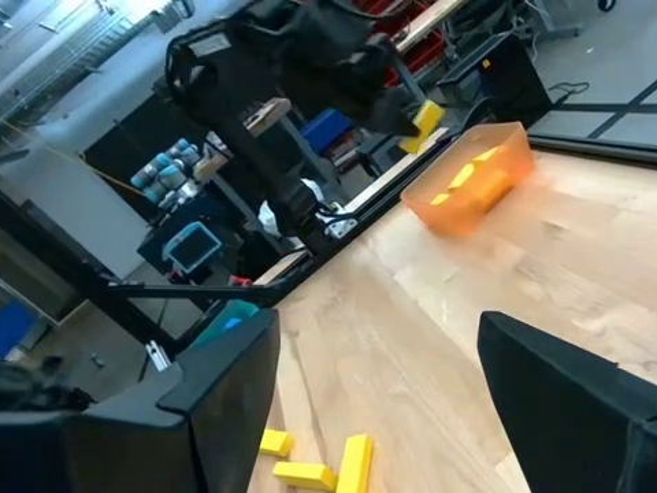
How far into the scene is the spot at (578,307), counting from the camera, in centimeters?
Looks like 41.7 cm.
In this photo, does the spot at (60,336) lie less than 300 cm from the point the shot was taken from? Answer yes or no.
no
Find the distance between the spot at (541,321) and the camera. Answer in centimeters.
Depth: 43.4 cm.
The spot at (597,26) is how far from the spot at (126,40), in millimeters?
I get 4358 mm.
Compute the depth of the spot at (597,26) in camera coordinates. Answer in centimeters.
About 306.7 cm.
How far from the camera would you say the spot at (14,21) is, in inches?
Estimated at 145.7 in.
